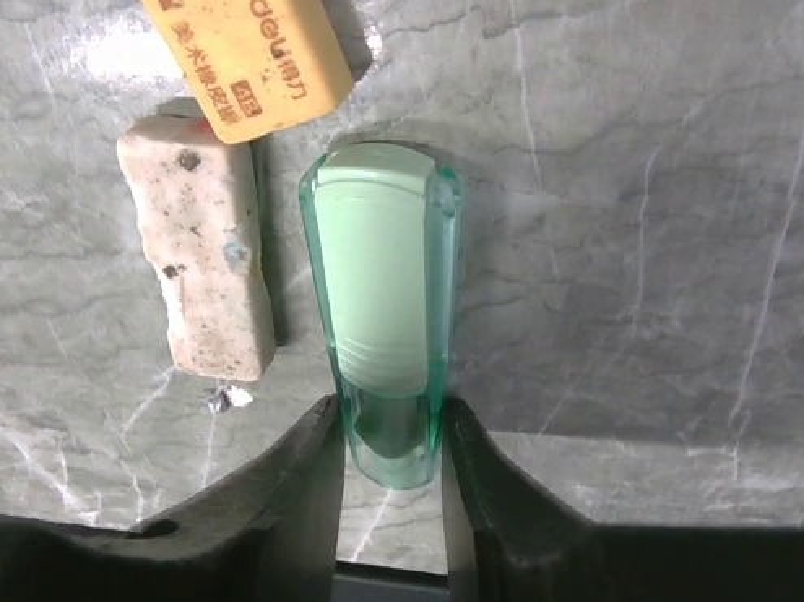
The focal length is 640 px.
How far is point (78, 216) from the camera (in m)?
0.133
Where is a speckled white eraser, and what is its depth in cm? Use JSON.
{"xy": [197, 242], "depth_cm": 11.7}
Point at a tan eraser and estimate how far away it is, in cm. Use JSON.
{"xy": [234, 26], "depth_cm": 9.0}
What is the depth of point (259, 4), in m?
0.088
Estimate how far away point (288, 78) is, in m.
0.093
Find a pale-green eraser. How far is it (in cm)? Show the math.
Pixel: (376, 313)
Endpoints: (322, 316), (452, 316)
Size in pixels = 452 - 322 = 130 px
Real size ~ 2.5 cm
Distance = focal length * real size / size in pixels = 640 * 2.5 / 130 = 12.3 cm
